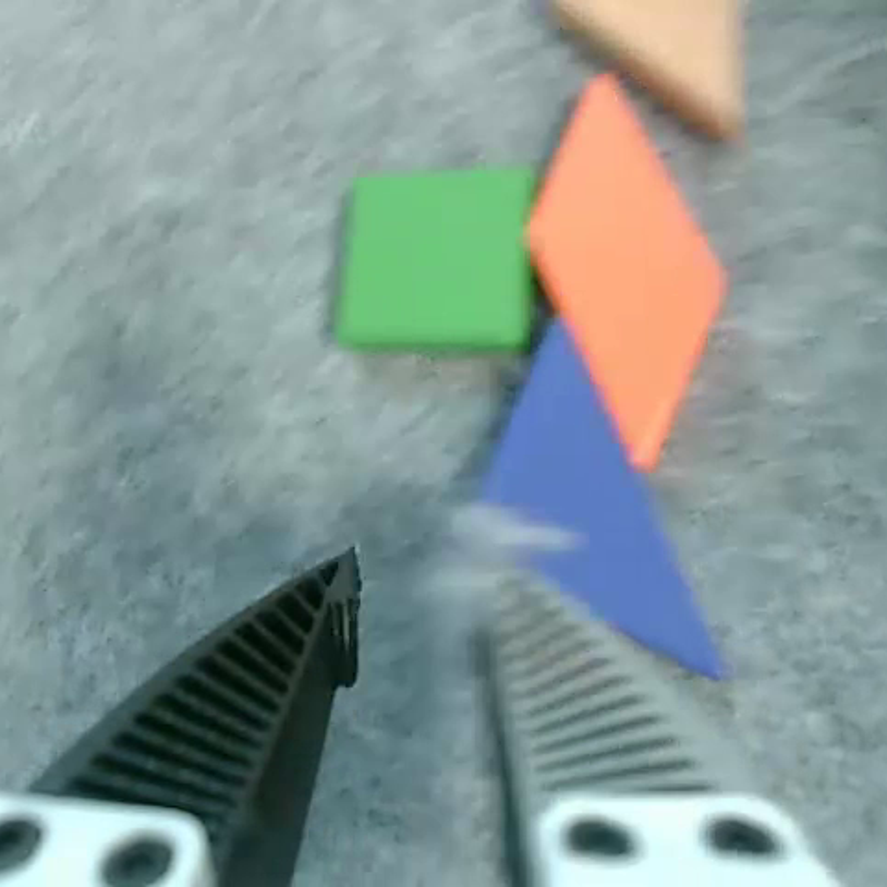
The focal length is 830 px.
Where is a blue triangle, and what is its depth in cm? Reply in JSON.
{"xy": [560, 472], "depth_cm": 14.0}
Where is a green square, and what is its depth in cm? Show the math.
Pixel: (438, 267)
Edges: (346, 258), (525, 258)
Size in the image = 525 - 346 = 179 px
Actual size ~ 3.5 cm
Distance = focal length * actual size / size in the image = 830 * 3.5 / 179 = 16.2 cm
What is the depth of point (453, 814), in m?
0.143
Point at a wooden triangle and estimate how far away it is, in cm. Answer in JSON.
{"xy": [675, 47], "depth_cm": 14.9}
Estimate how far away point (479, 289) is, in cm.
15.2
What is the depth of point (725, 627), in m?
0.134
